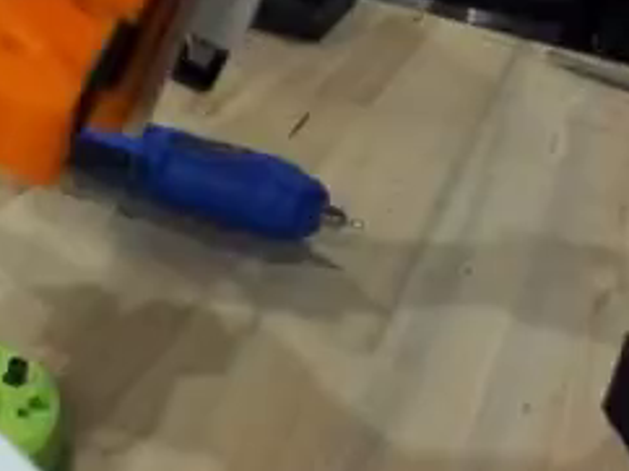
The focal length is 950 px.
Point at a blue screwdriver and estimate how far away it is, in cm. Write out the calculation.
Location: (240, 188)
Endpoints: (207, 219), (227, 146)
Size in the image = sqrt((227 - 207)**2 + (219 - 146)**2) = 76 px
Actual size ~ 4.3 cm
Distance from the camera = focal length * actual size / size in the image = 950 * 4.3 / 76 = 53.8 cm
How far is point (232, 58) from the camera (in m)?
0.776
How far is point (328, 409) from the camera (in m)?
0.437
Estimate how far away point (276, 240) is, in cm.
54.6
